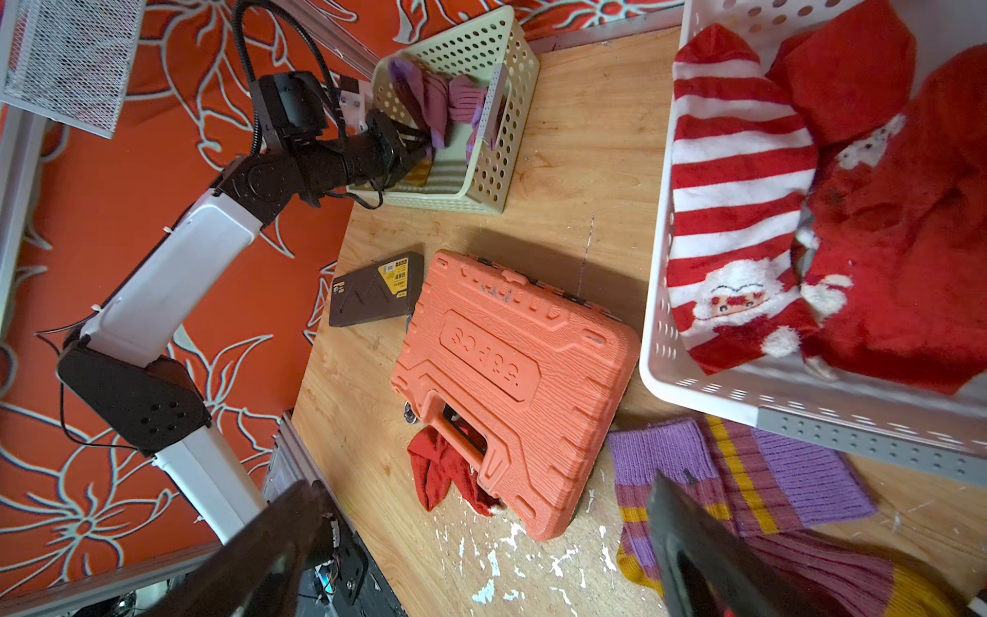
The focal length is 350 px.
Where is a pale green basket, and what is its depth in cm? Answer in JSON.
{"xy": [485, 50], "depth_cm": 46.2}
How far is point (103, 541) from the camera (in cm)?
62.4
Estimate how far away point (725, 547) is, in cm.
7.0
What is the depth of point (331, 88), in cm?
42.7
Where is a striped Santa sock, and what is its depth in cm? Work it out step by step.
Location: (745, 155)
Edges: (741, 38), (742, 363)
Size in the image = √((742 − 741)² + (363 − 38)²) = 325 px
Actual size ≈ 21.4 cm
Distance from the camera = focal length × actual size ÷ size in the image = 350 × 21.4 ÷ 325 = 23.0 cm
